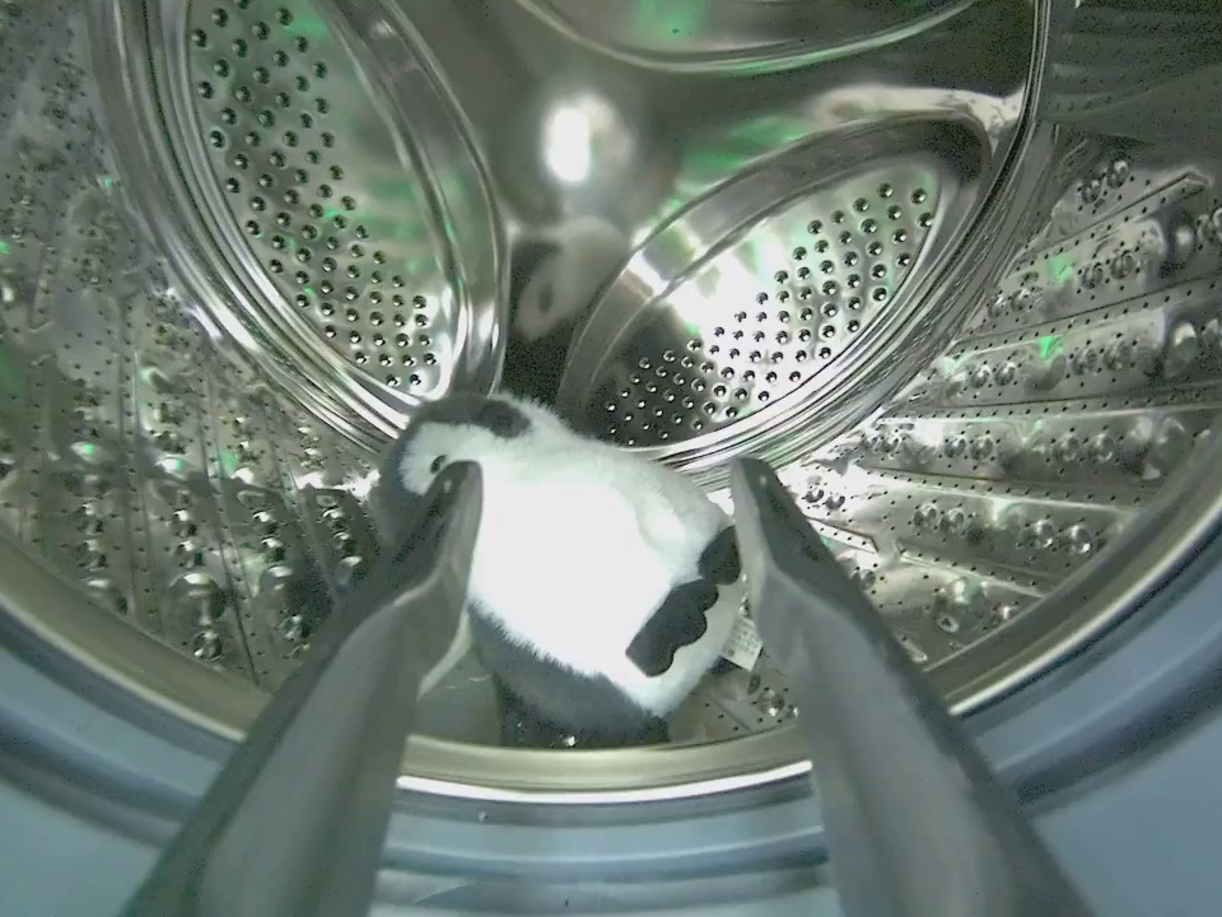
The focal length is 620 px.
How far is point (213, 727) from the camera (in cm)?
19.2
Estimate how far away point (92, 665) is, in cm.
17.5
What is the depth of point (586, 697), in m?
0.279
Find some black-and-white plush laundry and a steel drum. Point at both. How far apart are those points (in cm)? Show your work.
Black-and-white plush laundry: pixel (577, 573), depth ≈ 28.8 cm
Steel drum: pixel (1020, 369), depth ≈ 33.7 cm
Offset across the image ≈ 26.1 cm
Depth offset = 33.7 − 28.8 = 4.9 cm
Total distance = √(offset across the image² + depth offset²) = √(26.1² + 4.9²) = 26.6 cm
